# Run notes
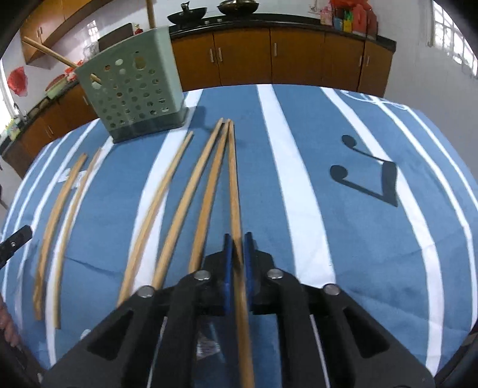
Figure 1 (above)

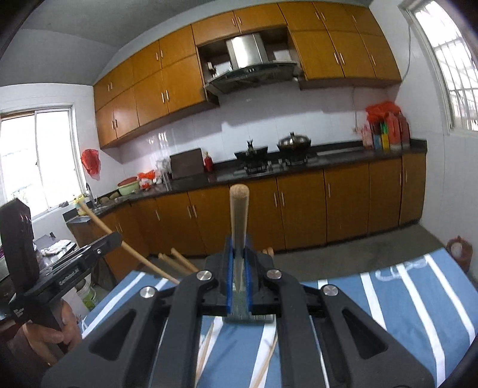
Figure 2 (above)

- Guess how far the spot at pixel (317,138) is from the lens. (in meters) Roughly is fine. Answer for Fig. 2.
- 1.73 m, roughly.
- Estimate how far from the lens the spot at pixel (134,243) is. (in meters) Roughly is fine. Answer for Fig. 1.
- Roughly 0.14 m.
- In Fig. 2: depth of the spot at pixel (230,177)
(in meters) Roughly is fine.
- The camera is 1.52 m from the spot at pixel (230,177).
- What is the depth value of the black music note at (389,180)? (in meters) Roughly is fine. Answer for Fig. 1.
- I'd estimate 0.15 m.
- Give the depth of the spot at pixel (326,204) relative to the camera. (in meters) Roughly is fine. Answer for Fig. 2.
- It's roughly 1.36 m from the lens.
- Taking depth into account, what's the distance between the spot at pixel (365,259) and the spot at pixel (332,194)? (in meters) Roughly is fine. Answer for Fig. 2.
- ~0.61 m
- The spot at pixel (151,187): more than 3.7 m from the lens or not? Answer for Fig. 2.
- No.
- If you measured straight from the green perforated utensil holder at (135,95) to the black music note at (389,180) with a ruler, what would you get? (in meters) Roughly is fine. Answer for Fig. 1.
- Around 0.32 m.
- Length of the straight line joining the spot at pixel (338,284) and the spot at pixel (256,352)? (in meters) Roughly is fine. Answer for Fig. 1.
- Roughly 0.07 m.
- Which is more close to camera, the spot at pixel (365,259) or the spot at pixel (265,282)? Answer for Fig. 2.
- Looks like the spot at pixel (265,282).
